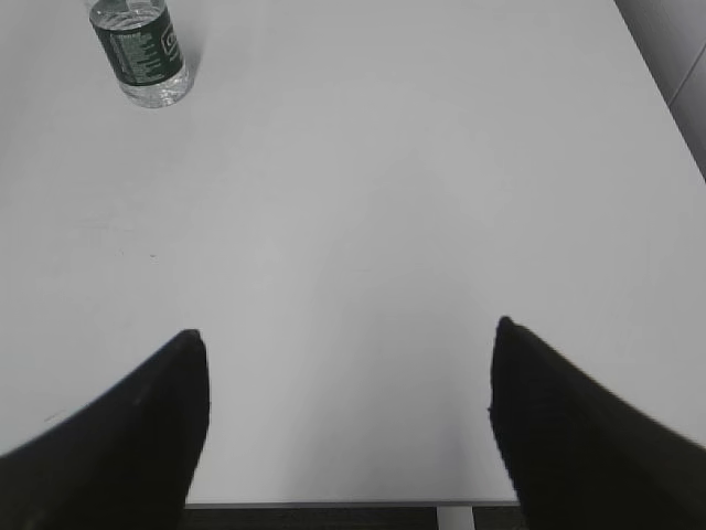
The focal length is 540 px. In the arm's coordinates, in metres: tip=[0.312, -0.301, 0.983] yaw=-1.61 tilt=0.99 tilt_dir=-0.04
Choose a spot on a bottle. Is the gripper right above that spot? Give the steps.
Bottle: at (134, 28)
Spot straight below the gripper: (346, 494)
Offset right in the image ≈ -0.163 m
Offset up in the image ≈ 0.333 m
Image right, in the arm's axes = (cos(yaw), sin(yaw)) = (cos(-1.61), sin(-1.61)) = (-0.039, -0.999)
Image up, in the arm's axes = (-sin(yaw), cos(yaw)) = (0.999, -0.039)
Move = offset right · image right + offset up · image up = -0.163 · (-0.039, -0.999) + 0.333 · (0.999, -0.039) = (0.339, 0.150) m
Goal = tip + move = (0.312, -0.301) + (0.339, 0.150) = (0.651, -0.151) m
Length of the move = √(0.339² + 0.150²) = 0.371 m
Lined up (within 0.02 m)? 0.371 ≥ 0.02, so no
